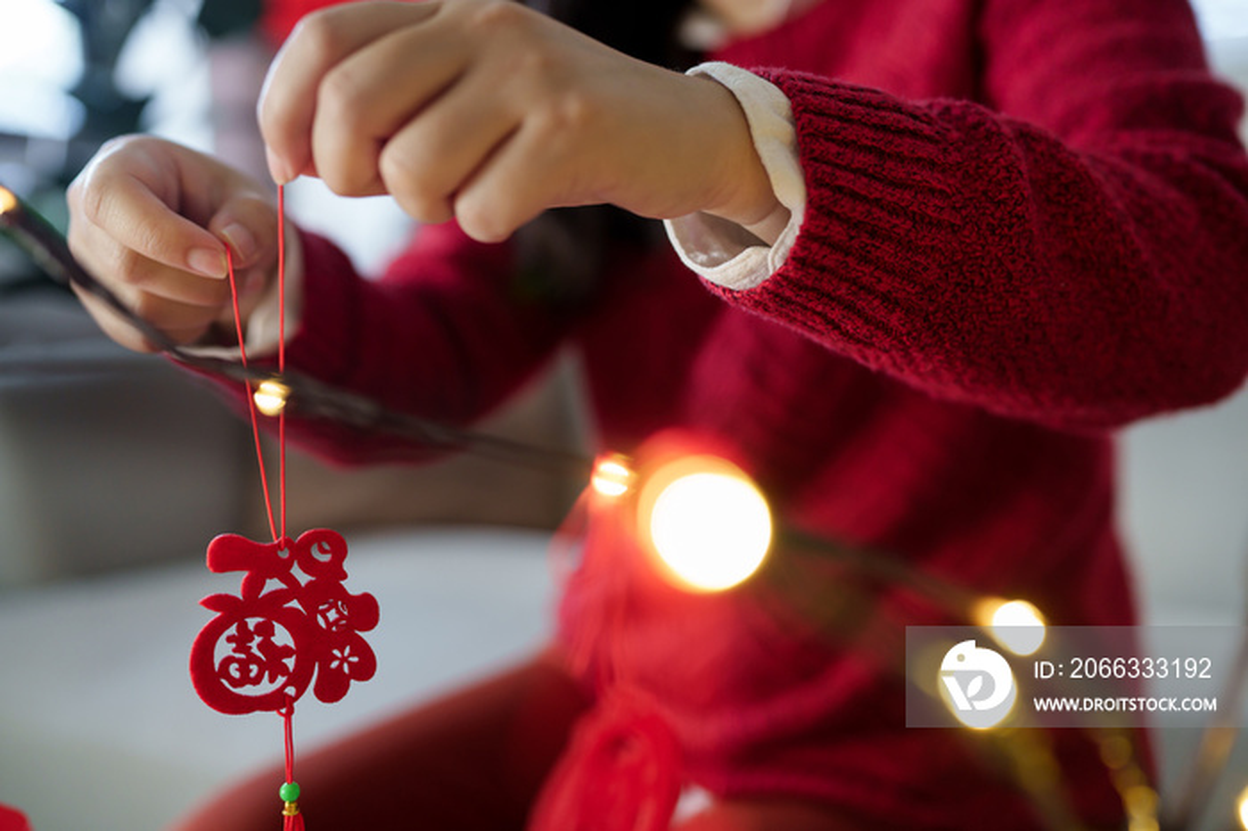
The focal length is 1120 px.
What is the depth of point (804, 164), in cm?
36.8
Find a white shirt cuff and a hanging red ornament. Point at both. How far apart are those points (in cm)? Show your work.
White shirt cuff: pixel (783, 172), depth ≈ 36.6 cm
Hanging red ornament: pixel (282, 626), depth ≈ 36.2 cm
Gap in the image plane ≈ 21.9 cm
Depth gap = 36.6 − 36.2 = 0.4 cm
Distance = √(gap in the image plane² + depth gap²) = √(21.9² + 0.4²) = 21.9 cm
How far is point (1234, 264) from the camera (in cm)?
50.6
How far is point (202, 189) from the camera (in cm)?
43.1
